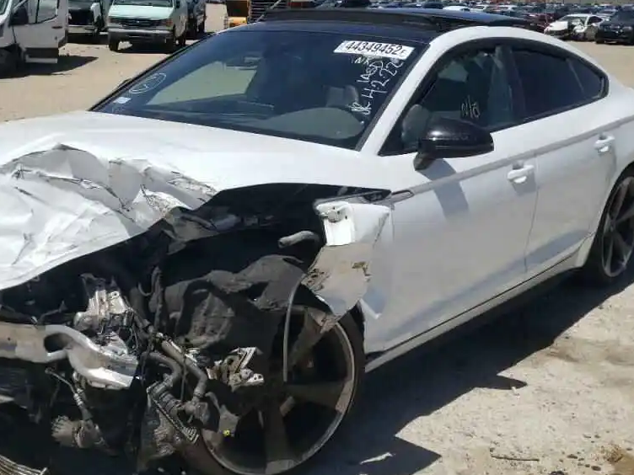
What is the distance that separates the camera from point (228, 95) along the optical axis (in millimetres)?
4376

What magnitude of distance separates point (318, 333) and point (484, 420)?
1269 millimetres

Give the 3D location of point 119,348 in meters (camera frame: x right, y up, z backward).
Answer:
(-0.65, -0.36, -2.94)

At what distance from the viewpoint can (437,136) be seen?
3.73 m

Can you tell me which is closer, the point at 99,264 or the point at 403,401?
the point at 99,264

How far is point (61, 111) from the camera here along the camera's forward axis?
13798 millimetres

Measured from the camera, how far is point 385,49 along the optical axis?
13.9ft

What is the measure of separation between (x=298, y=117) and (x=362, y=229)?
0.86 meters

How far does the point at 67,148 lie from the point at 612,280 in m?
4.08

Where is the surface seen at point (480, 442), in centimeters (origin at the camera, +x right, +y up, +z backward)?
(71, -90, -400)

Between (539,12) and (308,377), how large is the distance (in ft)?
187

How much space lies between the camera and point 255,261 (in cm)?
324

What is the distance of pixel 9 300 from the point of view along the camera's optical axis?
9.92ft

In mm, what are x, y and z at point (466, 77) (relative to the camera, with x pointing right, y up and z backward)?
(710, 764, -4397)

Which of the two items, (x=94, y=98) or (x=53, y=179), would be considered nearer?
(x=53, y=179)

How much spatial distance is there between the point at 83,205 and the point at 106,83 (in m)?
16.0

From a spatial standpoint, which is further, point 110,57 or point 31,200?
point 110,57

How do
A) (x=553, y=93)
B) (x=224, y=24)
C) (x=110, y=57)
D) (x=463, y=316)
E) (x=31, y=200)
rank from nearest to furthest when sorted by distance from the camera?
(x=31, y=200), (x=463, y=316), (x=553, y=93), (x=110, y=57), (x=224, y=24)

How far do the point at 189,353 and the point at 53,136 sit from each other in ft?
3.58

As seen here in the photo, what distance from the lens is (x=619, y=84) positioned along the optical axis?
20.1ft

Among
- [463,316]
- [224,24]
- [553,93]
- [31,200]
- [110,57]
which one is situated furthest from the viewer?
[224,24]

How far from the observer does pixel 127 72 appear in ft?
69.0

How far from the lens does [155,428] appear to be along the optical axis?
3040 millimetres
